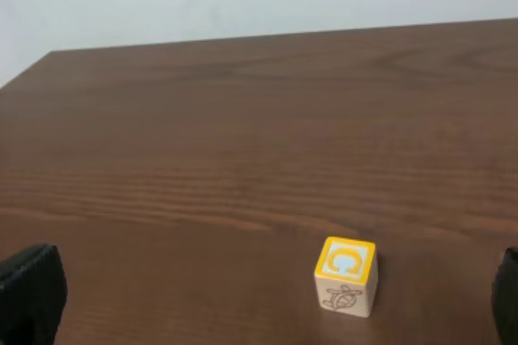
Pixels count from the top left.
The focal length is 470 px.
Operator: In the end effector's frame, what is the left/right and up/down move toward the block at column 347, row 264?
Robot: 4.1 centimetres to the right; 12.4 centimetres down
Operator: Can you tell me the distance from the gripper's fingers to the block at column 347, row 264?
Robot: 18.1 centimetres
